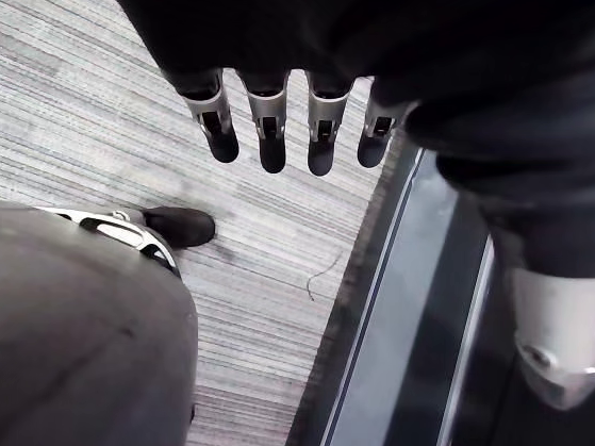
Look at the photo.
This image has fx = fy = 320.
1. So how far away from us is the surface at column 434, row 245 in this picture in cm? Just the number.
56.5
2. So how far away from us is the surface at column 273, row 405 in this picture in cm? Just the number.
58.8
3. So how far away from us is the surface at column 217, row 51 in this picture in cm? Just the number.
8.1
4. So how far away from us is the surface at column 300, row 271 in this picture in cm? Just the number.
61.4
5. So how far away from us is the surface at column 117, row 66 in this picture in cm? Just the number.
55.4
6. So how far away from us is the surface at column 584, row 214 in this picture in cm? Just the number.
6.3
7. Find the real distance, not the image one, between the surface at column 300, row 271 and the surface at column 117, row 66. In cm, please. Just the number.
46.0
8. In three-dimensional space, how far apart are the surface at column 217, row 51 and the surface at column 434, row 245 in cm? Just the number.
55.7
